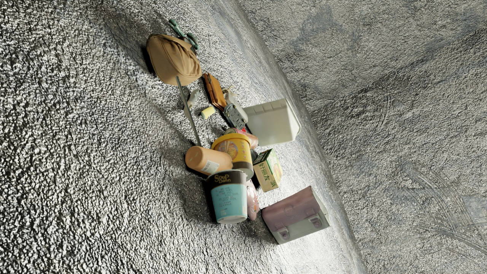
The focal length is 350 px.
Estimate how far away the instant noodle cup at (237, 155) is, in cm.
102.2
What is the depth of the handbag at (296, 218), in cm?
119.5
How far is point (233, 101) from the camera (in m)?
1.37
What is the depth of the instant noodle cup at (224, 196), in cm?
91.0
